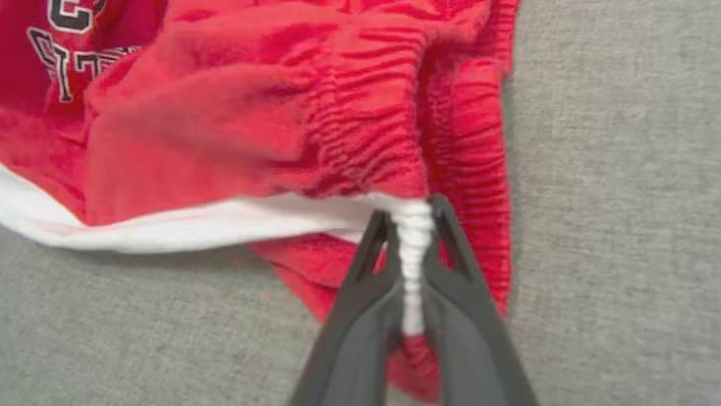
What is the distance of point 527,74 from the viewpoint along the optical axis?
143 mm

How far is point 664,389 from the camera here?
0.094m

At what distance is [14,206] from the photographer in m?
0.179

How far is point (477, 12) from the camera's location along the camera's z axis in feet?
0.450

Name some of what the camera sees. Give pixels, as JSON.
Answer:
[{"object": "elastic waistband", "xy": [371, 115]}, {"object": "white hem band", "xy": [160, 228]}]

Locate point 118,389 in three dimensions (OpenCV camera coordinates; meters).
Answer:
(-0.070, 0.054, 0.147)

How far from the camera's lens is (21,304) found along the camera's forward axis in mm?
185

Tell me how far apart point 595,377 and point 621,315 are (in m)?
0.014

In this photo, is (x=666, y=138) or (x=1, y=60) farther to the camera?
(x=1, y=60)

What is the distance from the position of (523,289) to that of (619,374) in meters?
0.026

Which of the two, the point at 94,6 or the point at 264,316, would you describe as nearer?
the point at 264,316

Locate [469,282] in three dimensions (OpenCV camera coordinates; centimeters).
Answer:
(1.8, 1.3, 7.8)

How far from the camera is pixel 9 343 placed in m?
0.177

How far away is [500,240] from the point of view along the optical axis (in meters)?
0.117

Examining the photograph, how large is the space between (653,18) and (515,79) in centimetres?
4.5

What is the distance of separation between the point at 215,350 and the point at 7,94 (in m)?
0.130

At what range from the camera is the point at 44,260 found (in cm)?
19.2
